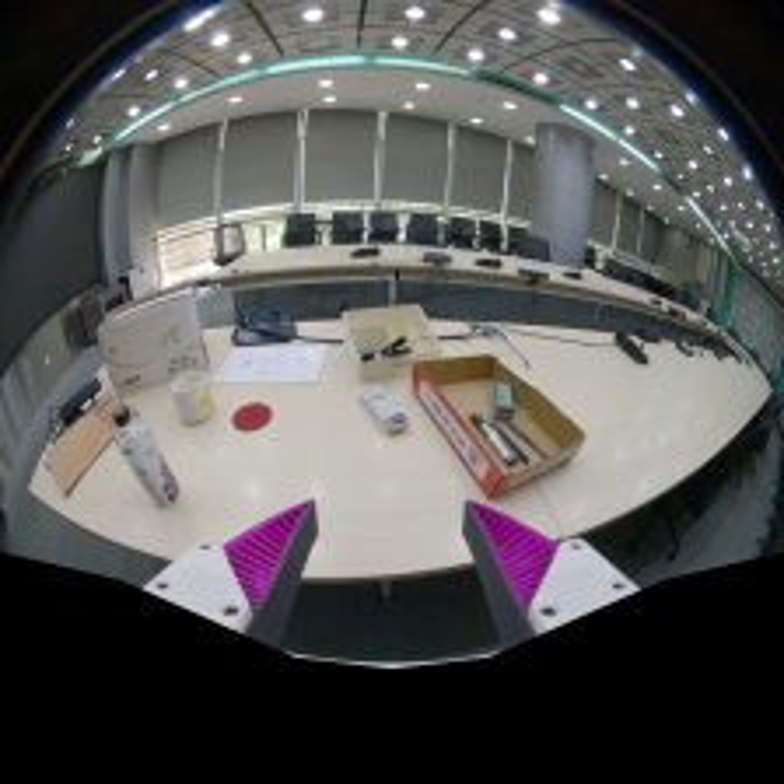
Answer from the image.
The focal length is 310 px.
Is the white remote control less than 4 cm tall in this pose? yes
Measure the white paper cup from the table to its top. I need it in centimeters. In this pose, the height of the white paper cup is 8.4 cm.
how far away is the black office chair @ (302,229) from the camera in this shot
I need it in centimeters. The camera sees the black office chair @ (302,229) at a depth of 418.0 cm.
